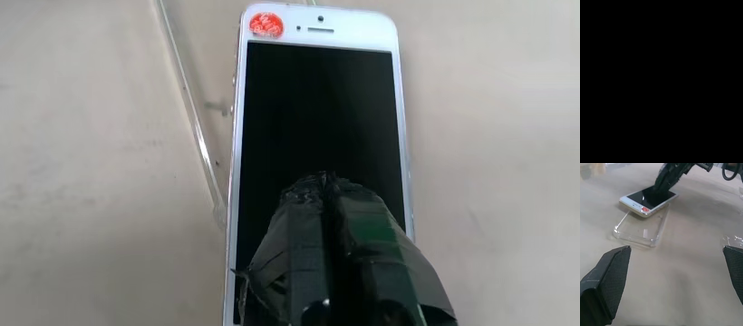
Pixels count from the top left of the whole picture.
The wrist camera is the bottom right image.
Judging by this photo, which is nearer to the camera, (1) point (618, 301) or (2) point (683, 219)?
(1) point (618, 301)

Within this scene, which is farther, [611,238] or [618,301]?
[611,238]

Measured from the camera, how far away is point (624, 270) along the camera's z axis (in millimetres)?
90

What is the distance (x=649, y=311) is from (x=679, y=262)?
0.069 metres

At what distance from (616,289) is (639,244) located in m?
0.107

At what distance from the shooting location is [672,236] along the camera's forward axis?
20.2 cm

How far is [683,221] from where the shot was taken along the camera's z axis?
0.236 m

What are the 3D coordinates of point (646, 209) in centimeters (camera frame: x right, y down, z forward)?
(-2.4, -5.6, 21.5)

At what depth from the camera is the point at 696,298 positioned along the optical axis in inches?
5.35

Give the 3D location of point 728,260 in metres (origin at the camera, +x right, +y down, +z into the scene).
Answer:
(0.048, 0.011, 0.094)

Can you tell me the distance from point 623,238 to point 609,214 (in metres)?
0.057

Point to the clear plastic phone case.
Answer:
[642, 228]

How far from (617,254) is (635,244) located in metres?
0.100

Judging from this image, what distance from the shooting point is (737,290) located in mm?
80

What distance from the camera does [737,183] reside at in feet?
1.613

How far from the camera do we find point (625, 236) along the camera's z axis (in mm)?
182

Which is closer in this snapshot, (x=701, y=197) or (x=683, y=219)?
(x=683, y=219)

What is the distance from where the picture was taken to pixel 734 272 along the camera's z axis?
85 millimetres
